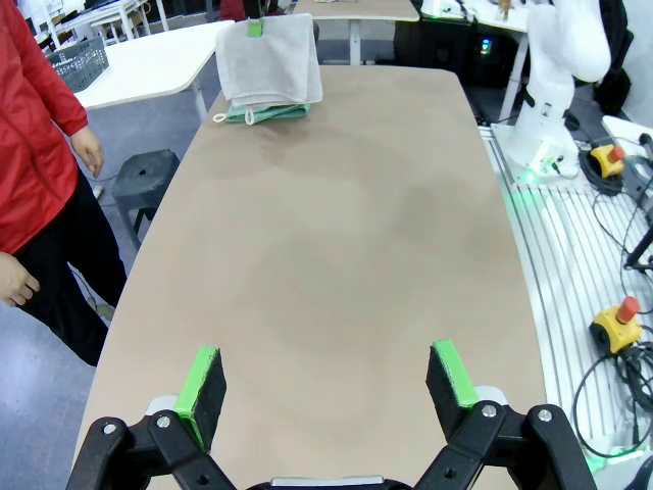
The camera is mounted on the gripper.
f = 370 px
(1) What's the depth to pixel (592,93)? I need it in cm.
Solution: Its depth is about 255.1 cm.
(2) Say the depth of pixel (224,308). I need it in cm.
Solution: Maybe 48.8 cm.
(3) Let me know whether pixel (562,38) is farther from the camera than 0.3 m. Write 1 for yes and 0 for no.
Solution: 1
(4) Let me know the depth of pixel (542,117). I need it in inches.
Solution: I'd say 28.2 in.
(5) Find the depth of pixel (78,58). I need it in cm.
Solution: Looks like 95.1 cm.
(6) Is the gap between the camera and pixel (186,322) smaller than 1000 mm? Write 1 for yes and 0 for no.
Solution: 1
